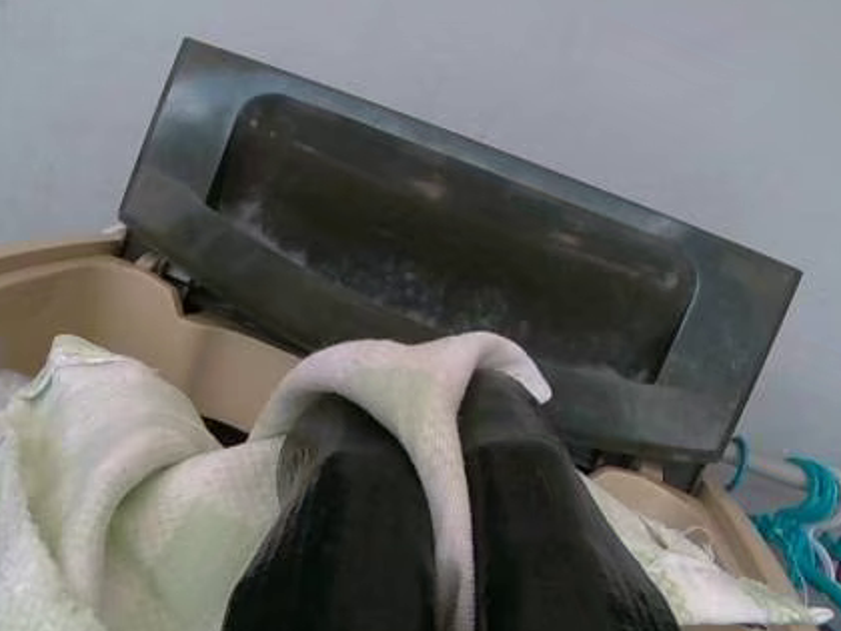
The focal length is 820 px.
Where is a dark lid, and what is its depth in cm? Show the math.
Location: (325, 217)
Opposite edges: (141, 156), (754, 380)
Apparent span = √((754 - 141)² + (380 - 156)²) = 653 px
Real span ≈ 44.8 cm
Depth = focal length · real span / apparent span = 820 · 44.8 / 653 = 56.3 cm
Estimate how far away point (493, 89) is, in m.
0.66
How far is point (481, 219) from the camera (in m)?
0.57
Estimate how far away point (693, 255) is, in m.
0.55
